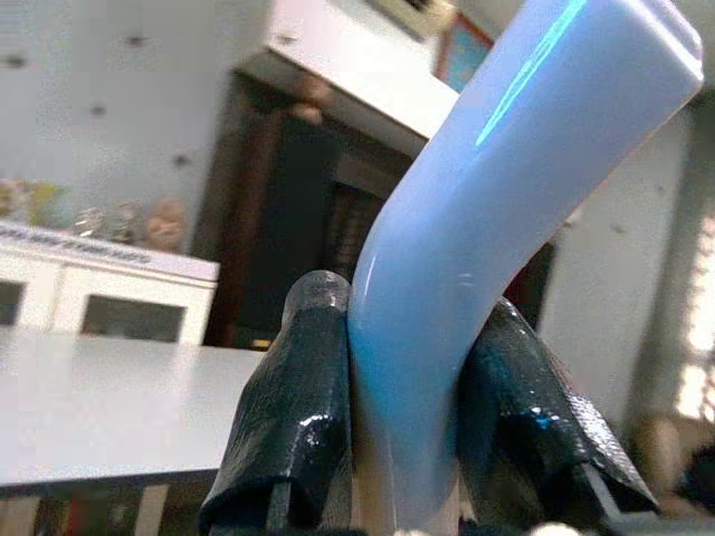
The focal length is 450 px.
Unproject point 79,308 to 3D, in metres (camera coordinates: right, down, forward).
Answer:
(-0.589, 0.095, 0.963)

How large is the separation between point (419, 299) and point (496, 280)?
11mm

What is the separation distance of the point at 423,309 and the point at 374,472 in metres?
0.03

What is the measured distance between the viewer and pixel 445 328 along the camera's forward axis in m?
0.07

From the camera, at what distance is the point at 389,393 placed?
69 millimetres

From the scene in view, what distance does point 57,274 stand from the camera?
0.95 m

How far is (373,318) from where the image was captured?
0.07 m

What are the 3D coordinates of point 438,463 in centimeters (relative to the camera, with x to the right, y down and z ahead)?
(1.3, 3.3, 7.4)

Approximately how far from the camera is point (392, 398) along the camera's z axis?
0.227 ft

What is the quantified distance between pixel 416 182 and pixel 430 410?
35mm

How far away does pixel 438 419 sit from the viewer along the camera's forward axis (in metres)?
0.07

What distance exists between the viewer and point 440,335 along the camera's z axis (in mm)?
66

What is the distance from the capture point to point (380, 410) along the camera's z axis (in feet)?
0.23

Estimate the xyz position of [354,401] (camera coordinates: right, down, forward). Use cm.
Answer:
(0.0, 2.2, 7.2)

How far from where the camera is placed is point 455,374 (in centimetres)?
6.9

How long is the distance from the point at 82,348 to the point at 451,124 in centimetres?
96.6
